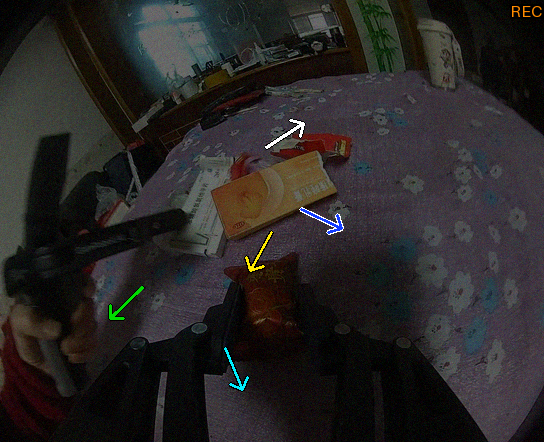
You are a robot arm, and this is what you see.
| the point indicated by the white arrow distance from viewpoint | 29.9 centimetres |
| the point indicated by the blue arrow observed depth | 15.5 centimetres |
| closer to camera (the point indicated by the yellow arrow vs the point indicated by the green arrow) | the point indicated by the yellow arrow |
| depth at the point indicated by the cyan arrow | 10.6 centimetres |
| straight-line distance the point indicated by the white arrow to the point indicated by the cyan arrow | 34.6 centimetres |
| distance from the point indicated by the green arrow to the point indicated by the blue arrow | 27.7 centimetres |
